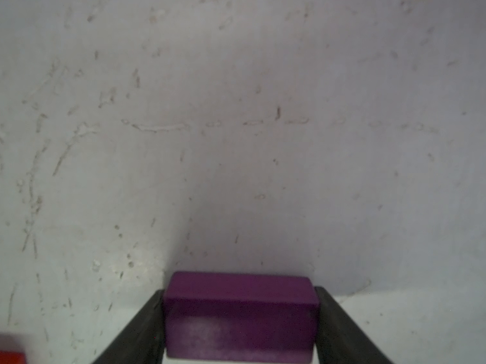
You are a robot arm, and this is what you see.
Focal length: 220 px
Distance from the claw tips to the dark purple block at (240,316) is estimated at 1.1 cm.
